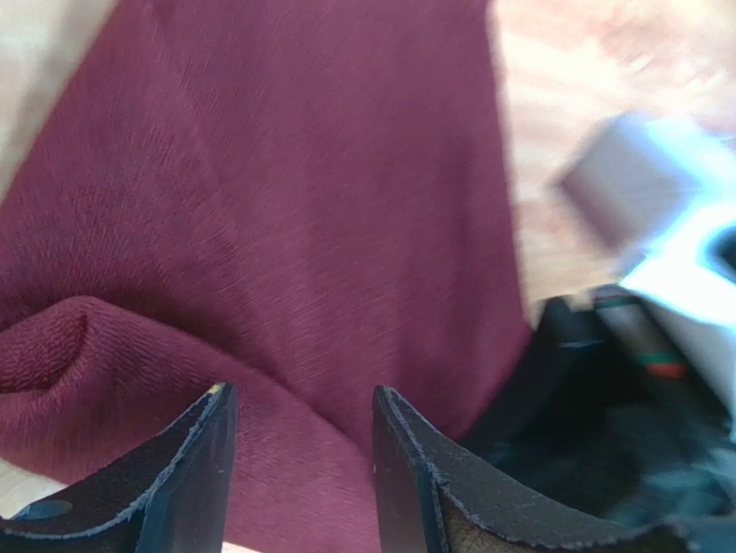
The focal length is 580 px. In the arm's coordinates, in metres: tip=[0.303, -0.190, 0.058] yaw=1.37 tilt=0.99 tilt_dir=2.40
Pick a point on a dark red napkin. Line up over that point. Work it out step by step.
Dark red napkin: pixel (192, 232)
Where the gripper would land: (210, 377)
Offset right in the picture ~ -0.009 m
Offset up in the picture ~ 0.045 m
Picture right, in the arm's axes = (cos(yaw), sin(yaw)) = (cos(1.37), sin(1.37)) = (0.199, 0.980)
Picture up, in the arm's axes = (-sin(yaw), cos(yaw)) = (-0.980, 0.199)
Move = offset right * picture right + offset up * picture up = -0.009 * (0.199, 0.980) + 0.045 * (-0.980, 0.199) = (-0.046, 0.000) m
New position = tip + move = (0.303, -0.190) + (-0.046, 0.000) = (0.257, -0.190) m
Length of the move = sqrt((-0.046)**2 + 0.000**2) = 0.046 m
Lined up before moving (within 0.02 m)? 0.046 >= 0.02, so no
